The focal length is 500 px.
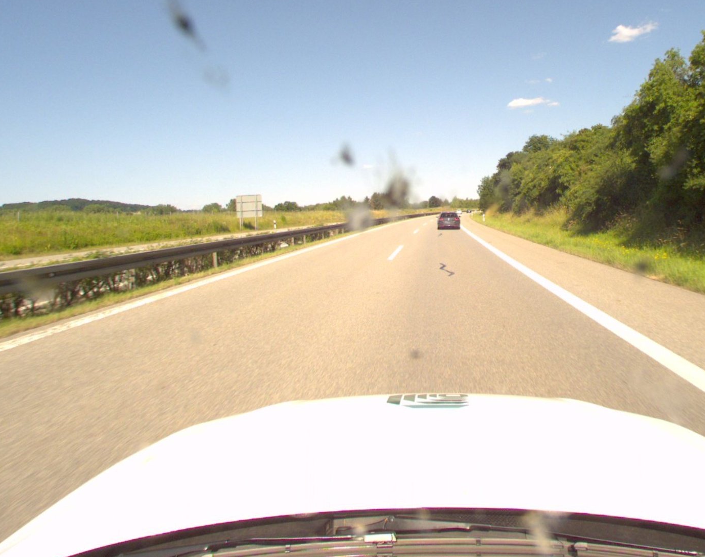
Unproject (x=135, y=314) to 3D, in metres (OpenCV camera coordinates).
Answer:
(-3.22, 0.48, 8.24)

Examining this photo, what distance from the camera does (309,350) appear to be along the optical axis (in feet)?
19.0

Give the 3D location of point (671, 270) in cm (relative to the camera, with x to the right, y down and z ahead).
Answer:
(658, -12, 951)

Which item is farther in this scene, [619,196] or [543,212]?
[543,212]

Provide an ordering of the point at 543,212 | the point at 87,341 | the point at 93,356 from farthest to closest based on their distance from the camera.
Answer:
the point at 543,212
the point at 87,341
the point at 93,356

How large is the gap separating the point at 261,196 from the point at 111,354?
2097 inches

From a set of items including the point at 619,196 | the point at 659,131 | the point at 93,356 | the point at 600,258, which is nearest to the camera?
the point at 93,356

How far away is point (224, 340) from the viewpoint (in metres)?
6.39

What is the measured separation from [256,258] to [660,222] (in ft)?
51.2

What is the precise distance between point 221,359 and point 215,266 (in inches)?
408

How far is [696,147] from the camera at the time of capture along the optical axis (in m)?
13.2

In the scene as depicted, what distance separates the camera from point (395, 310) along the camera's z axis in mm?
7703

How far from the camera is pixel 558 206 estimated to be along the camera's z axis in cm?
3736

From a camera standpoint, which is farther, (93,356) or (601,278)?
(601,278)

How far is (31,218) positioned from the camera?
3711 centimetres

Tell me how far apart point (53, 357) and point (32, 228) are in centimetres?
3195

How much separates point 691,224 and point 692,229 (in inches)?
13.4

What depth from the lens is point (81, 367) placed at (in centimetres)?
550

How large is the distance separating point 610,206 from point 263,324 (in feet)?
70.9

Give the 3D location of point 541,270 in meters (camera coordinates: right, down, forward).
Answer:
(4.73, -0.19, 11.93)

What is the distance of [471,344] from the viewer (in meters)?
5.70

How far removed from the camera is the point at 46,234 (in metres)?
32.8

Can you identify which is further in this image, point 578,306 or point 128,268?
point 128,268
